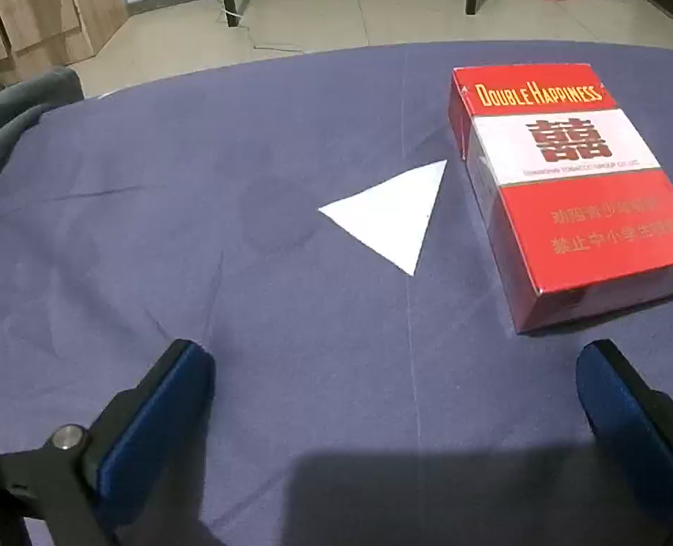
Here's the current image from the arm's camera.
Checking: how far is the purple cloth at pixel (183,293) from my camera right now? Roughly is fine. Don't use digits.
thirteen centimetres
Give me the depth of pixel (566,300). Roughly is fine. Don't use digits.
nine centimetres
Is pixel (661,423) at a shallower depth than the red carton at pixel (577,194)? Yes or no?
yes
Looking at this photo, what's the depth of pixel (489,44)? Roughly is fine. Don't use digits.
nineteen centimetres
